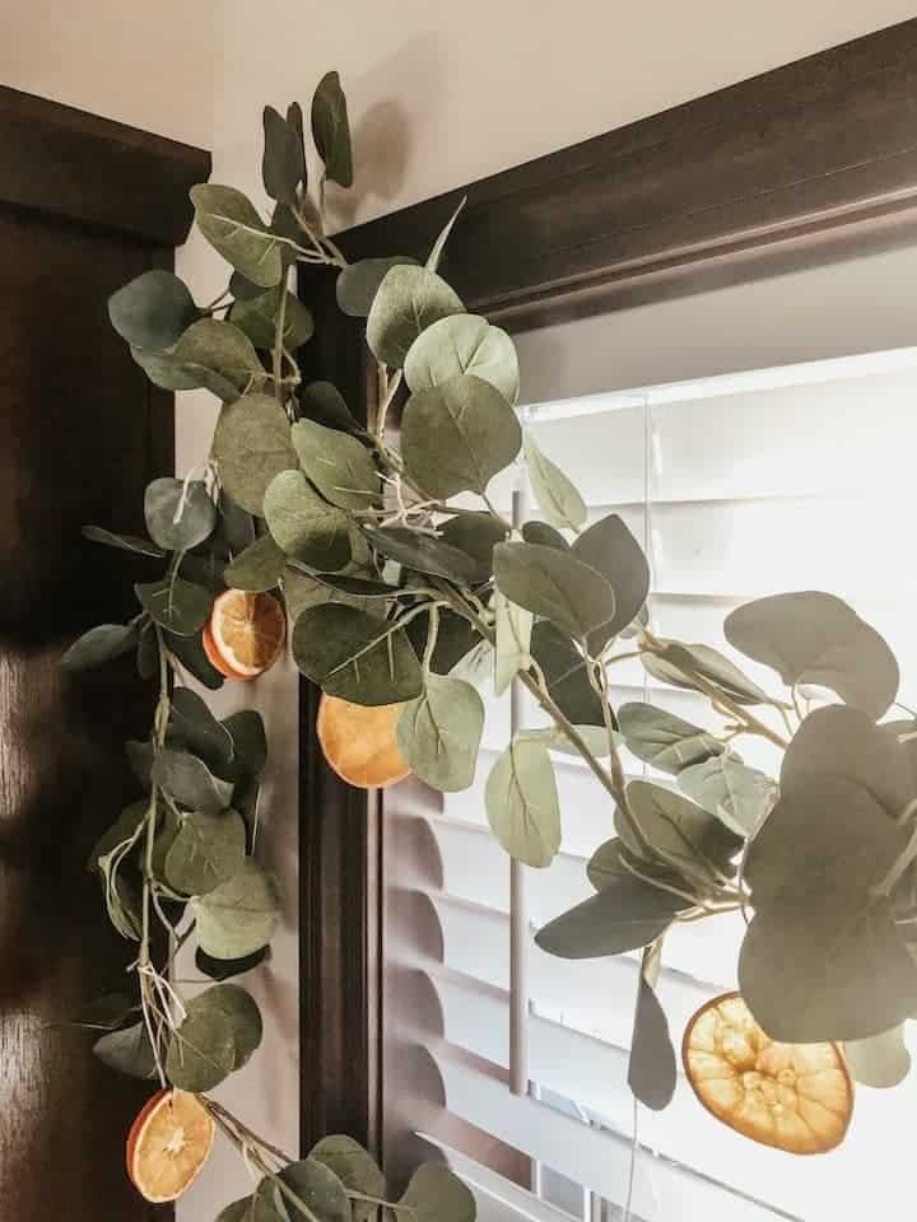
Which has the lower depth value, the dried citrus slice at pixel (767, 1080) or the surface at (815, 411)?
the dried citrus slice at pixel (767, 1080)
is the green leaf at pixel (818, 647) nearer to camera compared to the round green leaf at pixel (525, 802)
yes
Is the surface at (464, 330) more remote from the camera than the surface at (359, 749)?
no
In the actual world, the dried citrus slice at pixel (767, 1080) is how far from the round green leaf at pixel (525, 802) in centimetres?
14.6 centimetres
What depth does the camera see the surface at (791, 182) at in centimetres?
75.8 centimetres
